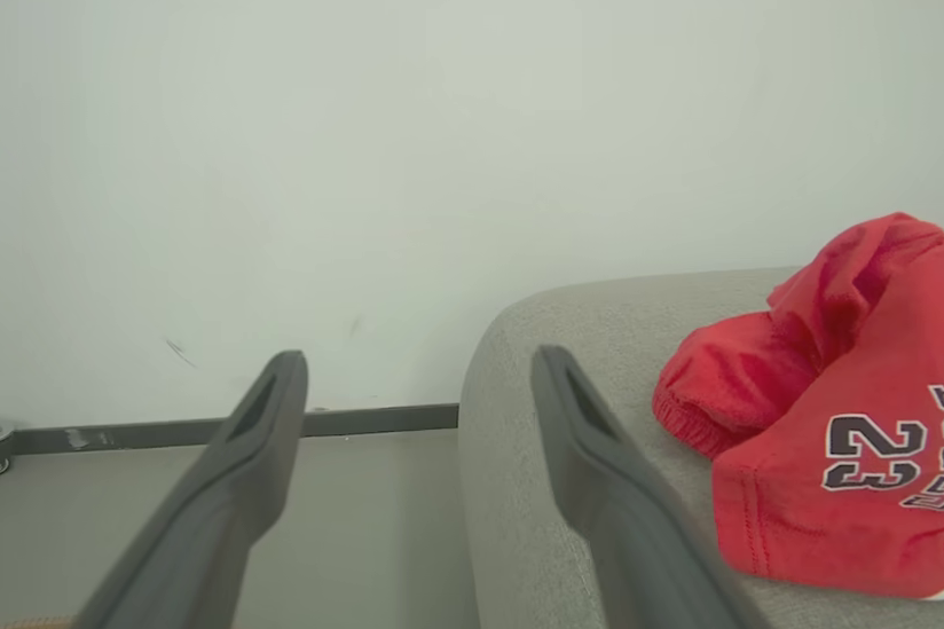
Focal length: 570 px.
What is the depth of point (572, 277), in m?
0.793
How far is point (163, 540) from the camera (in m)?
0.073
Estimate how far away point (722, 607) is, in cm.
6.1
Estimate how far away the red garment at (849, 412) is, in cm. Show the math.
Actual size ≈ 14.5 cm
Edges: (786, 281), (938, 596)
Size in pixels = sqrt((938 - 786)^2 + (596 - 281)^2) = 350 px
Depth = focal length * actual size / size in pixels = 570 * 14.5 / 350 = 23.6 cm
